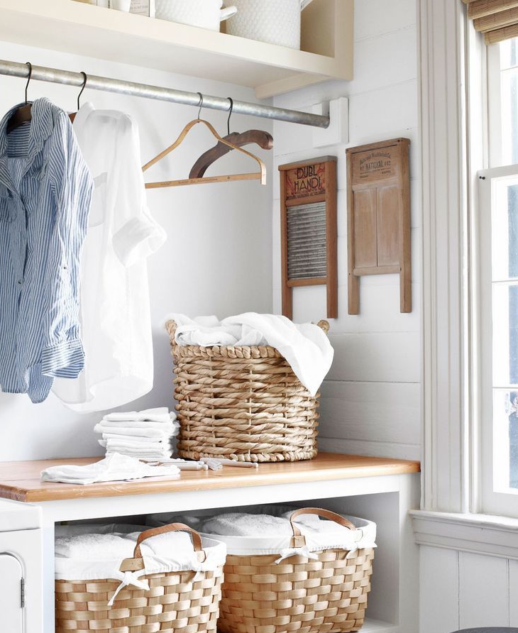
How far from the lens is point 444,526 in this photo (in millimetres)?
2504

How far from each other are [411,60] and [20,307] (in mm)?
1337

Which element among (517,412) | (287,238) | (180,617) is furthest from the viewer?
(287,238)

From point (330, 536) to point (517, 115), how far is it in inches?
47.8

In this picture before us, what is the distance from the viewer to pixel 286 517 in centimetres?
259

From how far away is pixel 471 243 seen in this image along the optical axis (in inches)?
99.5

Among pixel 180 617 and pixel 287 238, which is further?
pixel 287 238

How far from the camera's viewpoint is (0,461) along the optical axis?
2.52m

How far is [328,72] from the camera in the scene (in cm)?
285

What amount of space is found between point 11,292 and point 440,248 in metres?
1.15

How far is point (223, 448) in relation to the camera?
2522mm

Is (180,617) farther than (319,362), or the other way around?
(319,362)

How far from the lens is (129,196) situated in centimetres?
232

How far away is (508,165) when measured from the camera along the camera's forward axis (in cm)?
250

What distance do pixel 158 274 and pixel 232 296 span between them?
0.29 meters

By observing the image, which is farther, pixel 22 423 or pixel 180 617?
pixel 22 423

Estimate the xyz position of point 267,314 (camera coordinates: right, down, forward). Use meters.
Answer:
(0.03, -0.01, 2.92)

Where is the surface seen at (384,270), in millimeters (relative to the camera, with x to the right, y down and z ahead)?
(366, -133, 2751)

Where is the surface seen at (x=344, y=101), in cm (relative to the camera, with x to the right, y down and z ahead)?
(26, -66, 290)

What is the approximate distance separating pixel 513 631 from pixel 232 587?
2.22 ft

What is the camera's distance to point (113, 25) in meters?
2.45

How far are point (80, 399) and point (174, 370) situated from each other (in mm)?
405

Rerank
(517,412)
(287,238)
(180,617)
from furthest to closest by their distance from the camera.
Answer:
1. (287,238)
2. (517,412)
3. (180,617)
